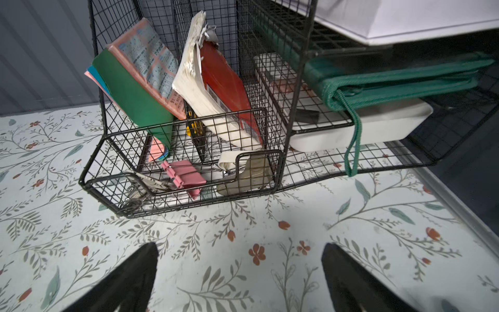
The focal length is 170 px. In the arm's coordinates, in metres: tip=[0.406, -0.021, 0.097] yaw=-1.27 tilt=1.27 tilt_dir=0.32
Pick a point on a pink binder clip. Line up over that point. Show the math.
Pink binder clip: at (183, 175)
Spot straight below the gripper: (248, 290)
Offset right in the picture ≈ -0.073 m
Offset up in the picture ≈ 0.096 m
Picture right, in the arm's axes = (cos(yaw), sin(yaw)) = (cos(-1.27), sin(-1.27)) = (0.296, -0.955)
Picture up, in the arm's axes = (-sin(yaw), cos(yaw)) = (0.955, 0.296)
Move = offset right * picture right + offset up * picture up = -0.073 * (0.296, -0.955) + 0.096 * (0.955, 0.296) = (0.070, 0.098) m
Goal = tip + move = (0.406, -0.021) + (0.070, 0.098) = (0.476, 0.077) m
Distance to move = sqrt(0.070^2 + 0.098^2) = 0.120 m
Lined up already (within 0.02 m)? 0.120 >= 0.02, so no
